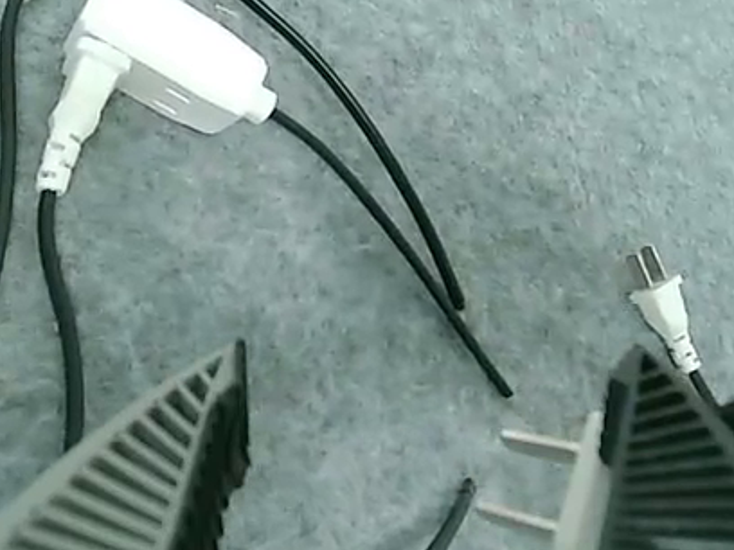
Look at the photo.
[request] How far apart, point to point, are the spot at pixel <578, 205> and the spot at pixel <223, 169>? I need it in centimeters. Number only.
[reply] 17
[request] How far from the camera would you say the spot at pixel <411, 88> is? I need it in centimeters. Number only.
[reply] 30
[request] the depth at the spot at pixel <432, 435>? I need it in centimeters. Number only.
[reply] 26
[request] Say how much deeper the spot at pixel <578, 205> sits than the spot at pixel <223, 169>. I need it in centimeters. Number only.
[reply] 10
[request] is the spot at pixel <646, 45> further away than 30 cm from cam
Return a boolean.
[reply] true
